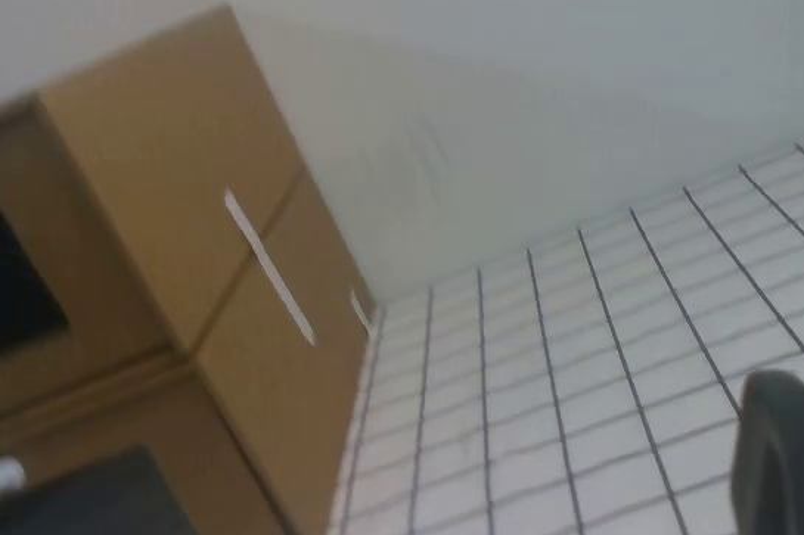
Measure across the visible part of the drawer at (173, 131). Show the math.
Actual size ≈ 13.4 cm
Edges: (131, 47), (240, 263)
Size in pixels = √((240 − 131)² + (263 − 47)²) = 242 px
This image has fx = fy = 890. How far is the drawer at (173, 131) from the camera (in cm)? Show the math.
Distance = focal length × actual size / size in pixels = 890 × 13.4 / 242 = 49.3 cm
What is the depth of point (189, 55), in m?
0.571
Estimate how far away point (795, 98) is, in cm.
72.9
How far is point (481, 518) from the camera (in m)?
0.473
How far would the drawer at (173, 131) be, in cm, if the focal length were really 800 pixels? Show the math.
Distance = focal length × actual size / size in pixels = 800 × 13.4 / 242 = 44.3 cm
